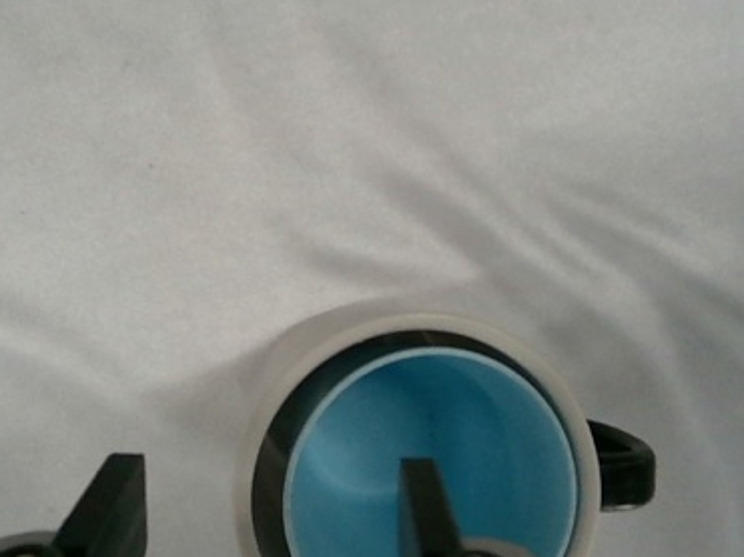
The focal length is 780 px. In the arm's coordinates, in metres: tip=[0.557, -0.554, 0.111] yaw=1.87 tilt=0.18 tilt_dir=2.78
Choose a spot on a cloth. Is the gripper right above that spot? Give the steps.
Cloth: pixel (101, 59)
Where the gripper would land: (265, 481)
Gap right in the picture ≈ -0.054 m
Gap up in the picture ≈ 0.127 m
Picture right, in the arm's axes = (cos(yaw), sin(yaw)) = (cos(1.87), sin(1.87)) = (-0.295, 0.956)
Picture up, in the arm's axes = (-sin(yaw), cos(yaw)) = (-0.956, -0.295)
Move = gap right * picture right + gap up * picture up = -0.054 * (-0.295, 0.956) + 0.127 * (-0.956, -0.295) = (-0.105, -0.089) m
Target = tip + move = (0.557, -0.554) + (-0.105, -0.089) = (0.452, -0.643) m
Distance to move = sqrt((-0.105)^2 + (-0.089)^2) = 0.138 m
Lined up (within 0.02 m)? 0.138 >= 0.02, so no
